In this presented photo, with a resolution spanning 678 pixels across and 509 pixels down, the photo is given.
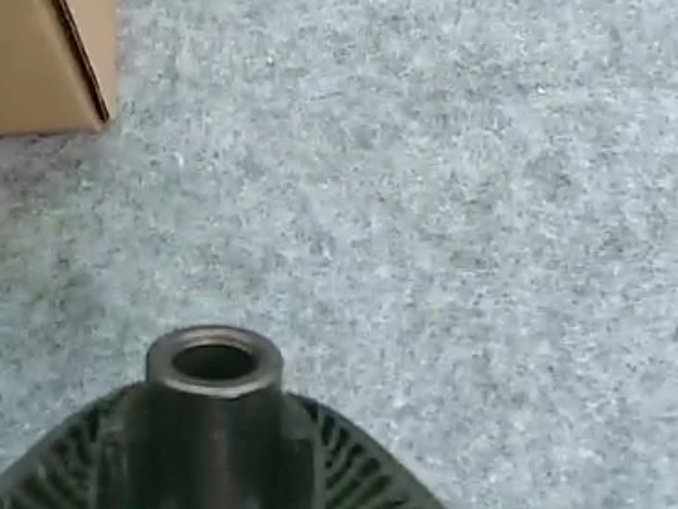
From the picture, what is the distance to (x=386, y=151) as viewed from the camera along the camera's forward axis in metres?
0.202

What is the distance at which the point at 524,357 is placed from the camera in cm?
18.5

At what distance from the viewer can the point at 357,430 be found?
4.58 inches

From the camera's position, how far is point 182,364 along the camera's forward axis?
0.391 feet

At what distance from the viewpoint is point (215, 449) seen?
11.1 centimetres

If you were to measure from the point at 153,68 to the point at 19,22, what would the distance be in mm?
55

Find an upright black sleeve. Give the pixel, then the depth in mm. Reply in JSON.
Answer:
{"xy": [208, 486], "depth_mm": 113}

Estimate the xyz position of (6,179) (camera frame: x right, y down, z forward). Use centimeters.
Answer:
(-7.9, -1.8, 19.6)

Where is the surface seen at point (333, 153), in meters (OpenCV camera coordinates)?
(-0.001, -0.025, 0.201)

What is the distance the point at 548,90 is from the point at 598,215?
0.114ft

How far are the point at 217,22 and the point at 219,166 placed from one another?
4.1cm

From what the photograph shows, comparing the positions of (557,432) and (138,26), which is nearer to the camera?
(557,432)

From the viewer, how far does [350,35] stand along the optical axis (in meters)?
0.213

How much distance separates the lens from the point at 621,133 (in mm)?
206

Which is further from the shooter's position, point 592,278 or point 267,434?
point 592,278

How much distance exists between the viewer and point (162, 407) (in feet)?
0.363

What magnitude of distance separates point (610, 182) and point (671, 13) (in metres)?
0.053
